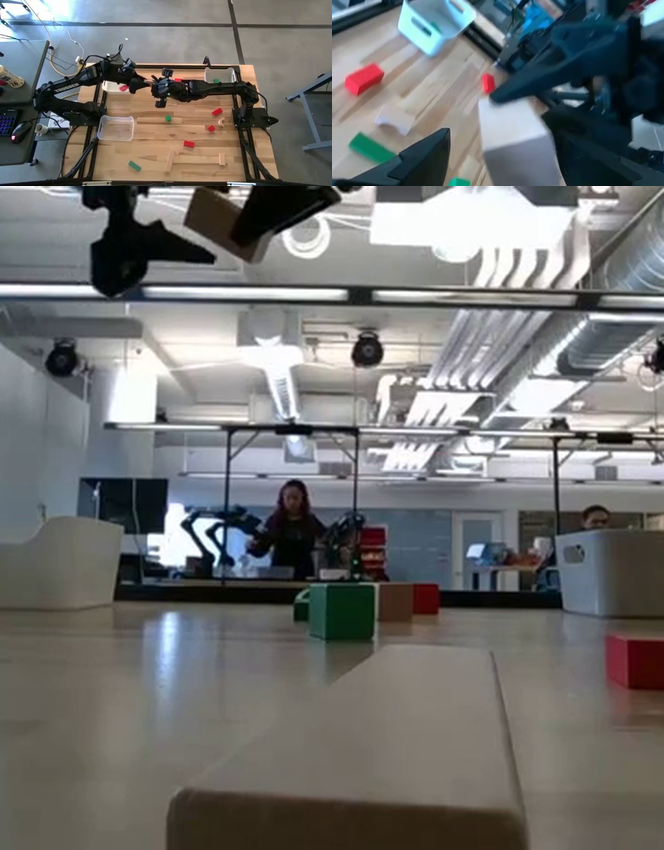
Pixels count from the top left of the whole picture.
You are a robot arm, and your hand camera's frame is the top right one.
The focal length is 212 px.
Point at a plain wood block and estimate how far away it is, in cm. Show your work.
Pixel: (516, 146)
Edges: (482, 150), (553, 139)
Size in the image = sqrt((553 - 482)^2 + (150 - 139)^2) = 72 px
True size ≈ 3.0 cm
Distance from the camera = focal length * true size / size in the image = 212 * 3.0 / 72 = 8.8 cm
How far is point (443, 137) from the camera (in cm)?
9.2
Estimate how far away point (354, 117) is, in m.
0.367
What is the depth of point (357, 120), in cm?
36.8
